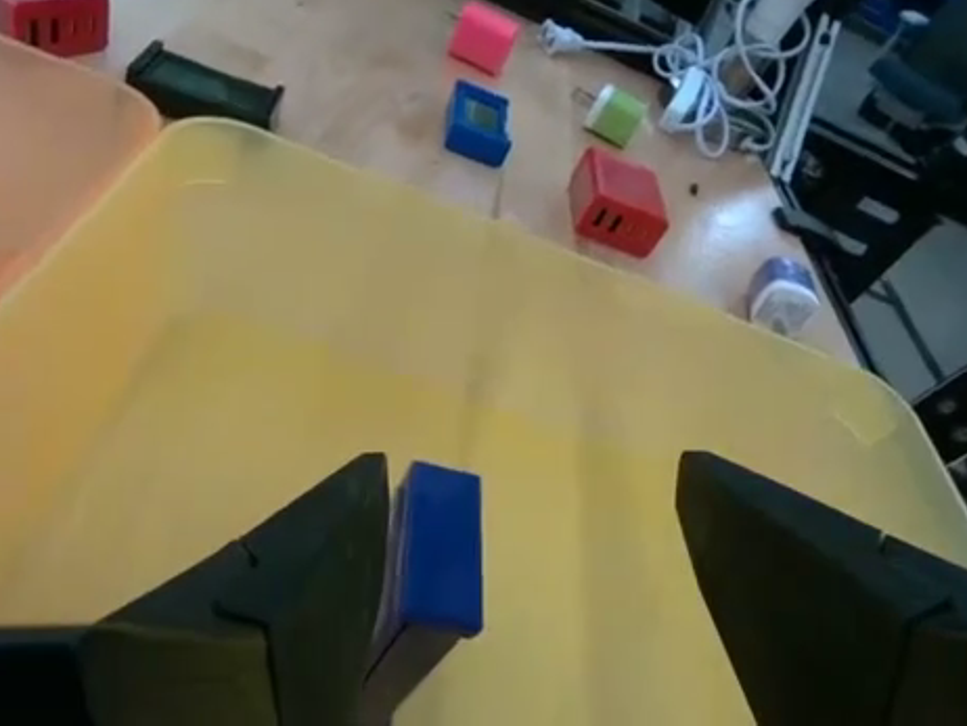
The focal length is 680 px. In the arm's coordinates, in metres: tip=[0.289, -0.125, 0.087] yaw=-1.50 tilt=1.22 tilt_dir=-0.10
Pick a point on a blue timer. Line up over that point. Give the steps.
Blue timer: pixel (434, 553)
Going straight down, the gripper lands at: (462, 557)
Error right in the image ≈ -0.005 m
Error up in the image ≈ -0.001 m
Image right, in the arm's axes = (cos(yaw), sin(yaw)) = (cos(-1.50), sin(-1.50)) = (0.071, -0.997)
Image up, in the arm's axes = (-sin(yaw), cos(yaw)) = (0.997, 0.071)
Move = error right · image right + error up · image up = -0.005 · (0.071, -0.997) + (-0.001) · (0.997, 0.071) = (-0.001, 0.005) m
Target = tip + move = (0.289, -0.125) + (-0.001, 0.005) = (0.288, -0.120) m
Distance to move = √((-0.001)² + 0.005²) = 0.005 m
Lined up already (within 0.02 m)? 0.005 < 0.02, so yes
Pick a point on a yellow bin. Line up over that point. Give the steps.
Yellow bin: pixel (633, 425)
Going straight down, the gripper lands at: (462, 557)
Error right in the image ≈ 0.091 m
Error up in the image ≈ 0.104 m
Image right, in the arm's axes = (cos(yaw), sin(yaw)) = (cos(-1.50), sin(-1.50)) = (0.071, -0.997)
Image up, in the arm's axes = (-sin(yaw), cos(yaw)) = (0.997, 0.071)
Move = error right · image right + error up · image up = 0.091 · (0.071, -0.997) + 0.104 · (0.997, 0.071) = (0.110, -0.083) m
Target = tip + move = (0.289, -0.125) + (0.110, -0.083) = (0.399, -0.208) m
Distance to move = √(0.110² + (-0.083)²) = 0.138 m
Lined up already (within 0.02 m)? 0.138 ≥ 0.02, so no
